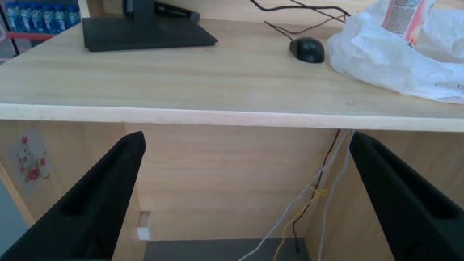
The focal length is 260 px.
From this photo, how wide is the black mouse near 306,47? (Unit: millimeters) I'd put it at 60 mm.
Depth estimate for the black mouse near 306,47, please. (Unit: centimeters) I'd estimate 46.5 cm.
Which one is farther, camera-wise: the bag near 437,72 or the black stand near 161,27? The black stand is the more distant one.
